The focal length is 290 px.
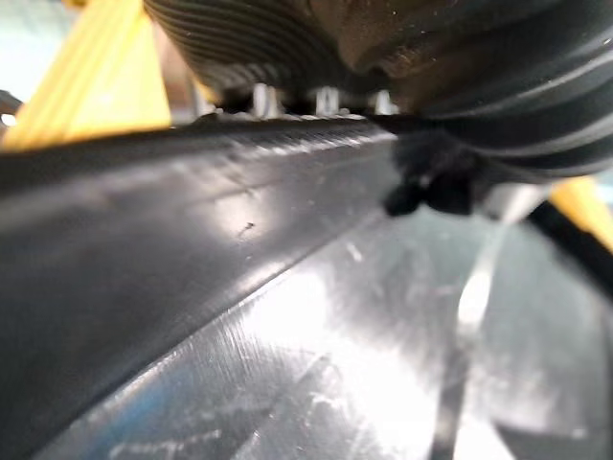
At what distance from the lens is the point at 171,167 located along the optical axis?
0.045 m

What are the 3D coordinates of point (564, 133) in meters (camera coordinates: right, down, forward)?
(0.041, -0.017, 0.047)

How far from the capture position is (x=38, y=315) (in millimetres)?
61

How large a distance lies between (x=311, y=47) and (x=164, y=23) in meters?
0.038

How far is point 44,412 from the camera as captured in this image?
0.052m

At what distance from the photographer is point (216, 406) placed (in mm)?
74

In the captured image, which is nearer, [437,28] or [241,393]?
[437,28]

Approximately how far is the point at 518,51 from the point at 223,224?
0.057 m

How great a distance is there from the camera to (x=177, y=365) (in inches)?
2.67

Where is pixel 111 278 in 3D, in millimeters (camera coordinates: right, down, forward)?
(-34, 7, 49)

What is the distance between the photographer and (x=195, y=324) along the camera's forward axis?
6.9cm

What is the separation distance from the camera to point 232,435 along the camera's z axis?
0.249 ft

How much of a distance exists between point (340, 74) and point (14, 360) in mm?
85

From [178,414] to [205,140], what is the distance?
63 mm

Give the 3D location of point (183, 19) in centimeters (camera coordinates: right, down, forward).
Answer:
(-3.1, -5.1, 6.8)

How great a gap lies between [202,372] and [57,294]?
3.9 cm

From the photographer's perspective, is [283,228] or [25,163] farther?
[283,228]

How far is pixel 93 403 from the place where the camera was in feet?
0.189

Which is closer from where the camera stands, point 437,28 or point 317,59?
point 437,28

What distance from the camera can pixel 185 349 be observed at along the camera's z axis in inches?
2.70
